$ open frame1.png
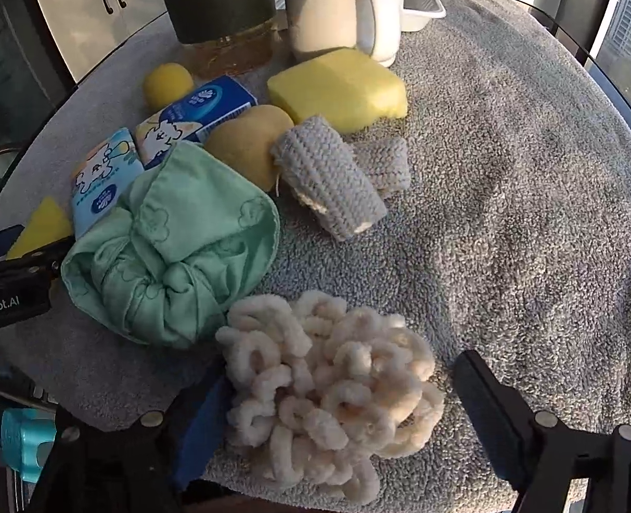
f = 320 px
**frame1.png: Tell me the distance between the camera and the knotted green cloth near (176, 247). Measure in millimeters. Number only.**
104

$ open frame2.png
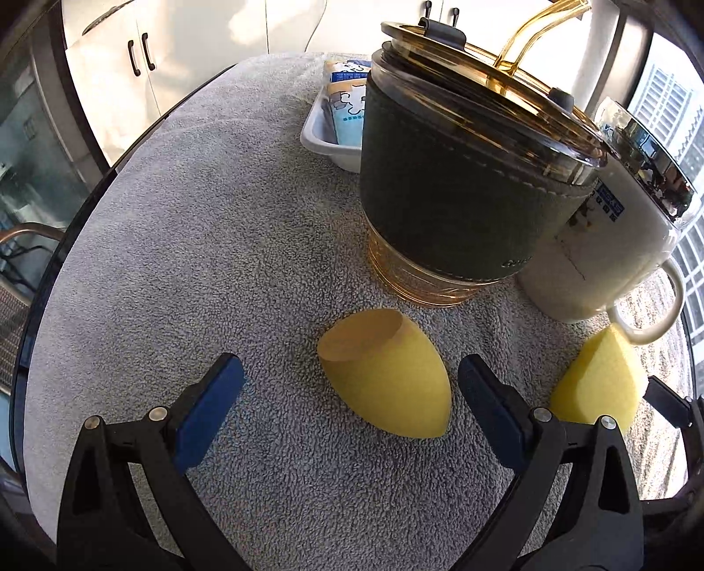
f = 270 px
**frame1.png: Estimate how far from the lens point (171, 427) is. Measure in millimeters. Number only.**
69

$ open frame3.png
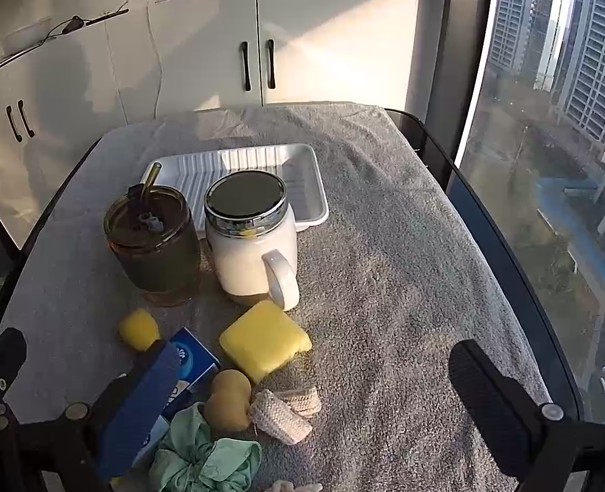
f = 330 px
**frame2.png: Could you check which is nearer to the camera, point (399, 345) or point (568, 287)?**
point (399, 345)

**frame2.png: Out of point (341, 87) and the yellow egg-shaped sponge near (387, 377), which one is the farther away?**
point (341, 87)

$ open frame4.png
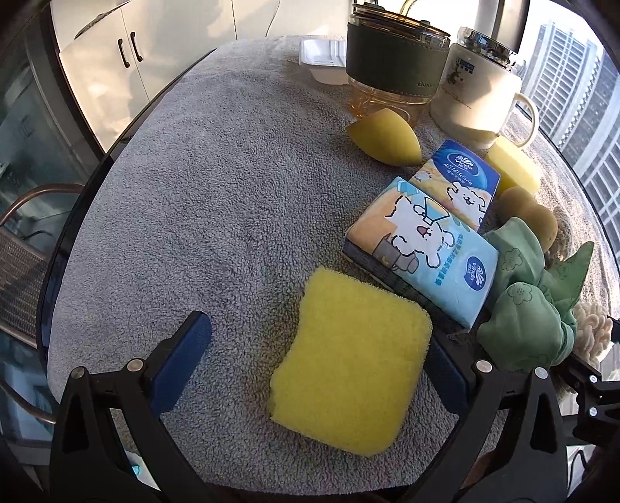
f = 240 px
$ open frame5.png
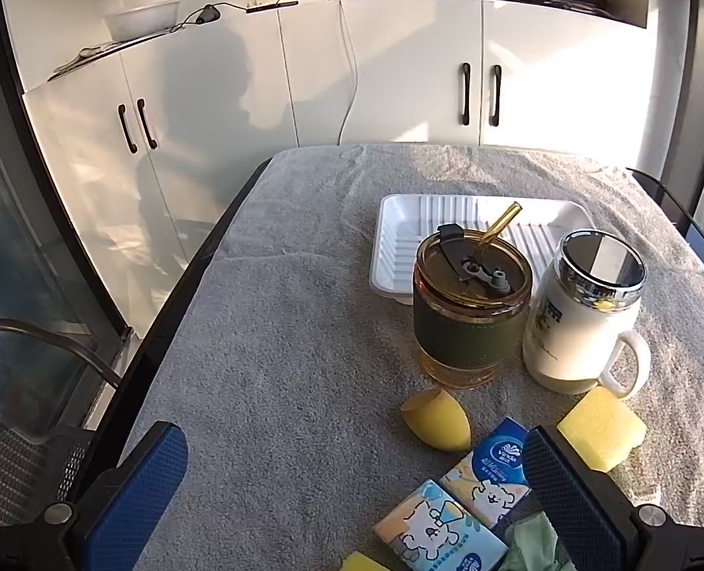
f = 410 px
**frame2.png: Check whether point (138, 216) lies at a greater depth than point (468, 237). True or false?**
true

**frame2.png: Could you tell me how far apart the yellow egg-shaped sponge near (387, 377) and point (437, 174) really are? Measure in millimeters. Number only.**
61

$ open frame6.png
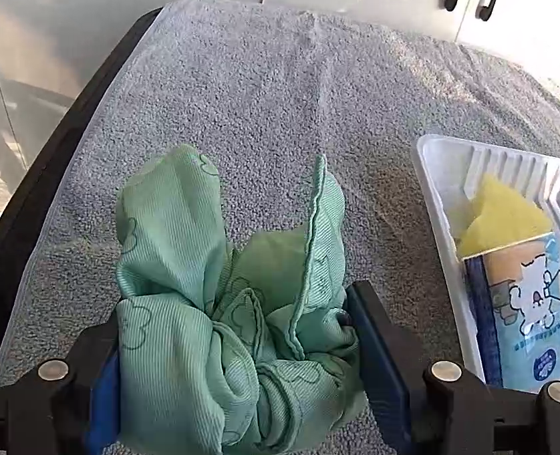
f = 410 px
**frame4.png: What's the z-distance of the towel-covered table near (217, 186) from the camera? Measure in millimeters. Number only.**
155

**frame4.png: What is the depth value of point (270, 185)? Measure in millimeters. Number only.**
153

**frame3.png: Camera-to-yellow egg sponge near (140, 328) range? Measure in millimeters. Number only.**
285

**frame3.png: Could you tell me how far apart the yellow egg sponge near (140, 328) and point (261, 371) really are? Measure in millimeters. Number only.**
127

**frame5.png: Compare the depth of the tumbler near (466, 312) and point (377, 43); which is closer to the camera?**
tumbler near (466, 312)

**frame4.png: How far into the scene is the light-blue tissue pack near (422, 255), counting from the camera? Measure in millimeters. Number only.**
99

